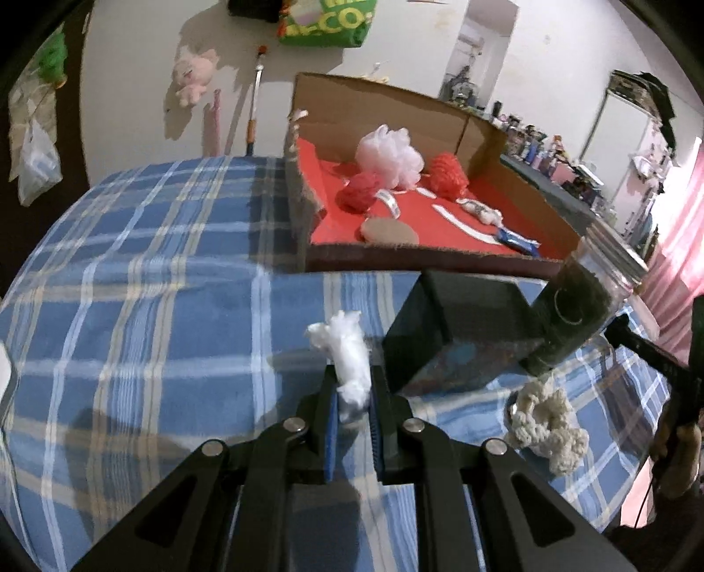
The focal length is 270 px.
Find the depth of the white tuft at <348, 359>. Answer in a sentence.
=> The white tuft at <348, 359> lies at roughly 110 mm from the camera.
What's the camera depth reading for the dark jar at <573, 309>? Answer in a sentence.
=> From where the picture was taken, the dark jar at <573, 309> is about 141 mm away.
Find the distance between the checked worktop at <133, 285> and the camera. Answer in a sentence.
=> The checked worktop at <133, 285> has a depth from the camera of 151 mm.
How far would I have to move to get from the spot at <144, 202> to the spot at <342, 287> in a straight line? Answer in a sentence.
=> The distance separating the spot at <144, 202> and the spot at <342, 287> is roughly 260 mm.
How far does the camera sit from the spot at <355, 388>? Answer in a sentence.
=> In this image, the depth of the spot at <355, 388> is roughly 102 mm.
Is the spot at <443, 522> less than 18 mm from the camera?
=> No
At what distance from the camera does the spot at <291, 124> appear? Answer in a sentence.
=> The camera is separated from the spot at <291, 124> by 272 mm.
